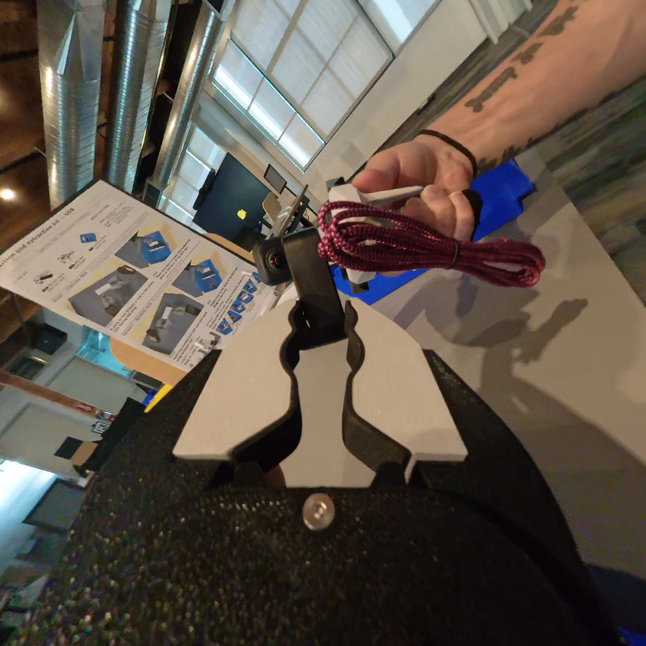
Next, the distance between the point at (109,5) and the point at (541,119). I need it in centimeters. About 442.7 centimeters.
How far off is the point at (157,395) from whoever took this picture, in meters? 1.723 meters or so.
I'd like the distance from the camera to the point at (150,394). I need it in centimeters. 329.9 centimeters.
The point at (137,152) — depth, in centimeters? Somewhere near 381.8 centimeters.
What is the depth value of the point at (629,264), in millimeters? About 917 millimeters from the camera.
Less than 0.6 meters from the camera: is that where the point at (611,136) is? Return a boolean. False
